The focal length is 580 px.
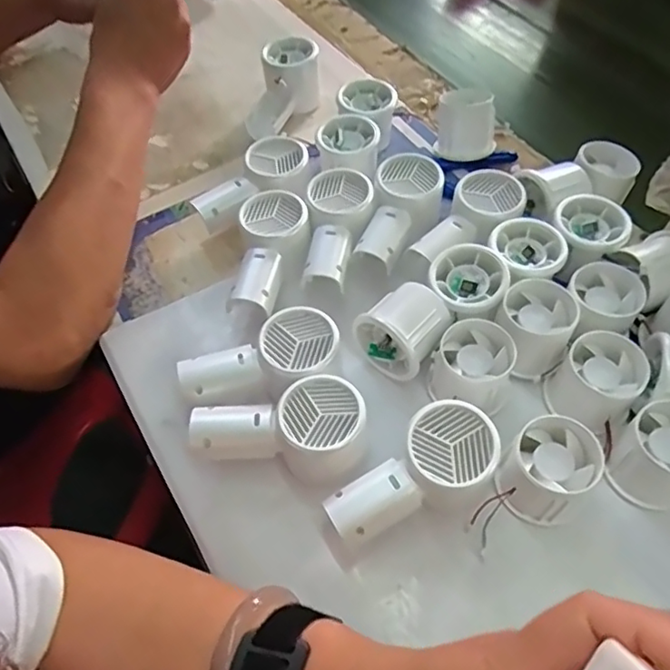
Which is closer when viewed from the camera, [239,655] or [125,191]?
[239,655]

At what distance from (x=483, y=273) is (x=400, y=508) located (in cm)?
18.6

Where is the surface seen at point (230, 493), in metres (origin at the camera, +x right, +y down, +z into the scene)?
(-0.073, 0.110, 0.403)

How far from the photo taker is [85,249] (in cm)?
42.9

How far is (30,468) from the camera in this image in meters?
0.737

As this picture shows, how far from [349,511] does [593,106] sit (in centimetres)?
77.7

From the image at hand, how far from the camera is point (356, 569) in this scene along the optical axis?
35.2cm

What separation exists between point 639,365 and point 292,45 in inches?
17.96

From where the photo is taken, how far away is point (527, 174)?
0.486 meters

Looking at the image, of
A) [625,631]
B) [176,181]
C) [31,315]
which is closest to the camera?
[625,631]

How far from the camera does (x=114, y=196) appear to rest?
46.4 cm

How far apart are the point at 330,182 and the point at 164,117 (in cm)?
26.6

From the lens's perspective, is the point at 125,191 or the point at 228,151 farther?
the point at 228,151

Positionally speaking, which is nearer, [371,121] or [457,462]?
[457,462]

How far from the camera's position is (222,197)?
0.497 meters

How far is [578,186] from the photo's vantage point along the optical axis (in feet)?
1.567

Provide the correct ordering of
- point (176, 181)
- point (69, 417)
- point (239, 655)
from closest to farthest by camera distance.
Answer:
point (239, 655), point (176, 181), point (69, 417)

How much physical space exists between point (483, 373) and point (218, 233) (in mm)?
260

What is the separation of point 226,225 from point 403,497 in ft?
0.924

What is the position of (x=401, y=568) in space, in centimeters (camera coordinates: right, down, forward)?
(4.1, 14.5, 35.8)

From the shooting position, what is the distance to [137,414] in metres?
0.442

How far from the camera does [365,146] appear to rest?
527 mm

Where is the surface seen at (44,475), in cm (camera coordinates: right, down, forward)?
(-38.4, 18.5, 76.6)
